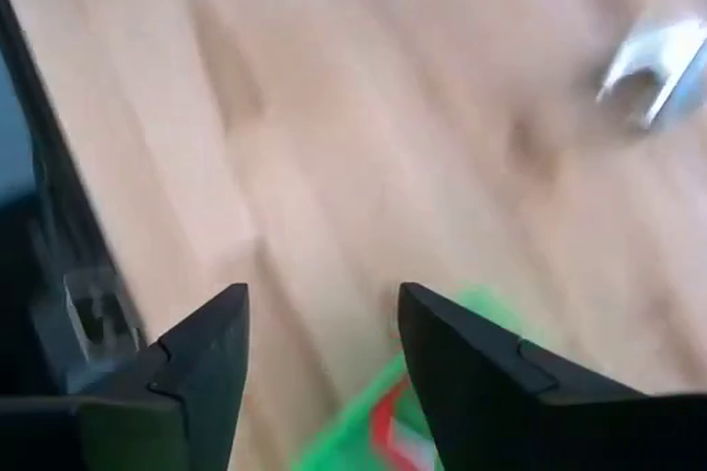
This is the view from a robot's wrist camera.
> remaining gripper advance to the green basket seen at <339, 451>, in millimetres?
Roughly 91 mm
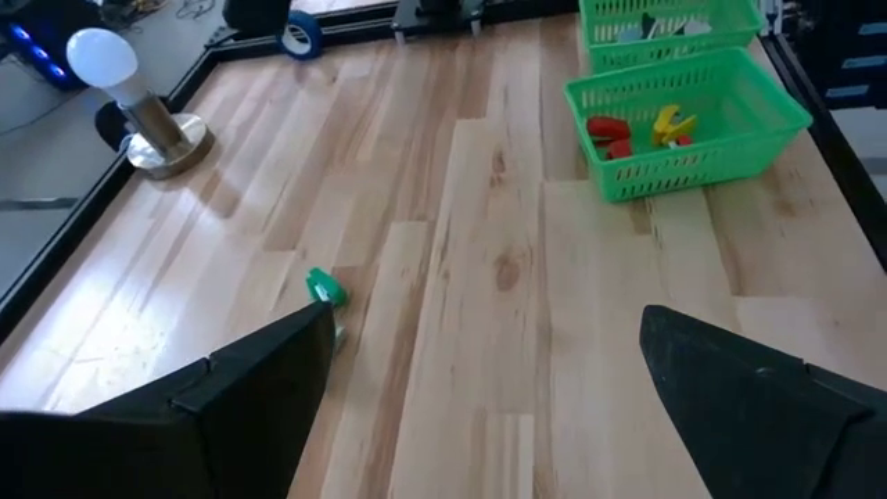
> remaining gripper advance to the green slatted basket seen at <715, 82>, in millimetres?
Roughly 334 mm
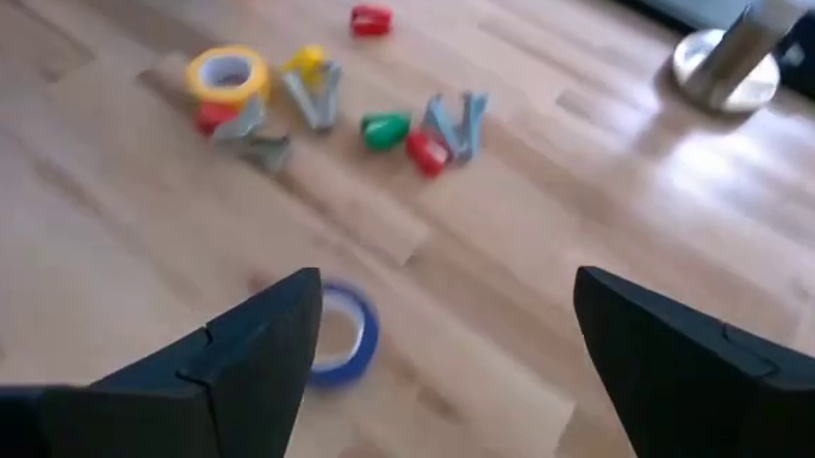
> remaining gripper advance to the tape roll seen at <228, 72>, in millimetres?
Roughly 303 mm
